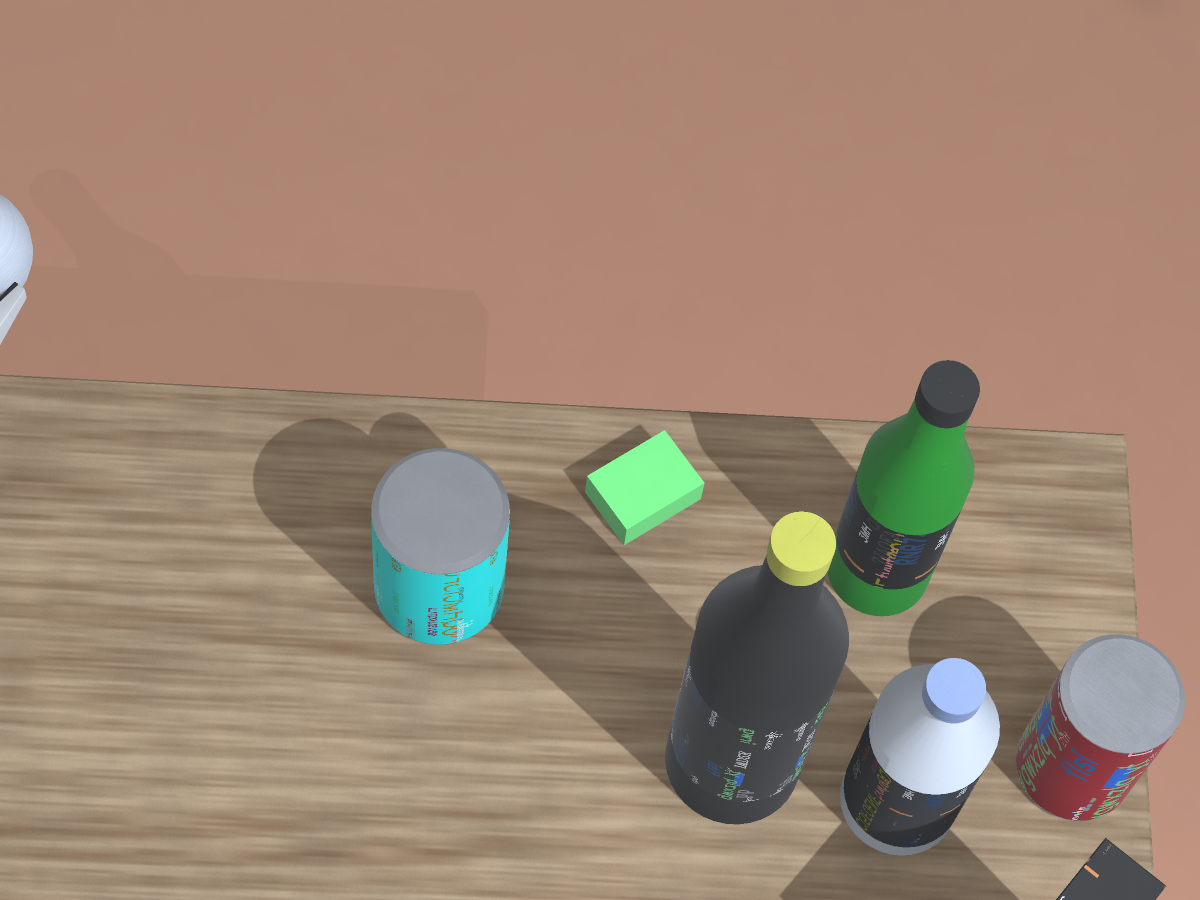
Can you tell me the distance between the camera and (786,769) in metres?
1.403

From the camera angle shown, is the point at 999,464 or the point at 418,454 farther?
the point at 999,464

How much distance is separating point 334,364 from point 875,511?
129.0cm

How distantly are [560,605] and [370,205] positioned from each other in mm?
1265

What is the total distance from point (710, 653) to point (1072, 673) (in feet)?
0.692

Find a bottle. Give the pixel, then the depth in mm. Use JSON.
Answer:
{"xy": [920, 756], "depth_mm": 1351}

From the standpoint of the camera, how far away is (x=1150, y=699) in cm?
138.7

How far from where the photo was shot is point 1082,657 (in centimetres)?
139.5

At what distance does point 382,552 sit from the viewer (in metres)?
1.424

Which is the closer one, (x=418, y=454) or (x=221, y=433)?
(x=418, y=454)

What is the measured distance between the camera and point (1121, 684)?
1.390 metres

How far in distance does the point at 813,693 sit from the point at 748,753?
0.076 metres

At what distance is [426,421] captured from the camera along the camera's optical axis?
156.7 cm

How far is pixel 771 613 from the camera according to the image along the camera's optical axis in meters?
1.260

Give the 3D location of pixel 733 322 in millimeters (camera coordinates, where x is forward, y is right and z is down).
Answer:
(2689, 135, -129)

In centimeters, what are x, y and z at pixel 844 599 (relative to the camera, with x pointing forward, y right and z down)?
(153.1, 14.0, 8.6)

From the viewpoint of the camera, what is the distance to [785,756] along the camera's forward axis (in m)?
1.378

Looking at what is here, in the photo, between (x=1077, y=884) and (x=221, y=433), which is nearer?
(x=1077, y=884)
